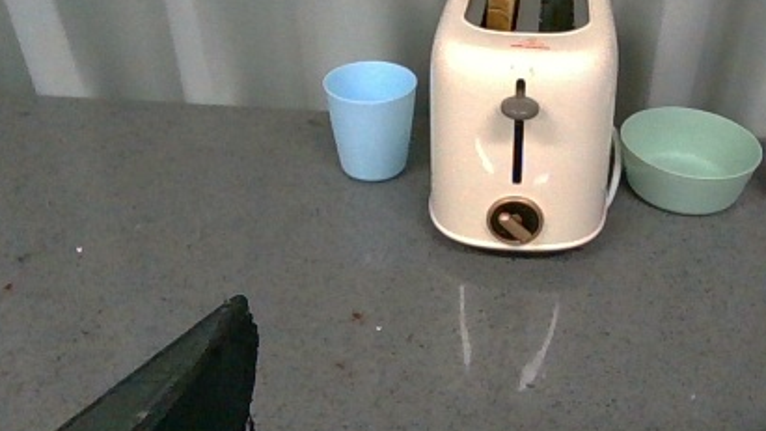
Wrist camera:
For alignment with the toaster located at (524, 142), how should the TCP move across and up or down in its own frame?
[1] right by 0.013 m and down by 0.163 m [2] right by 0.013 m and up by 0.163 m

[1] right by 0.013 m and down by 0.163 m

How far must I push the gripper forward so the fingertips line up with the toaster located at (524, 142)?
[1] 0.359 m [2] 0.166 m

[1] 0.359 m

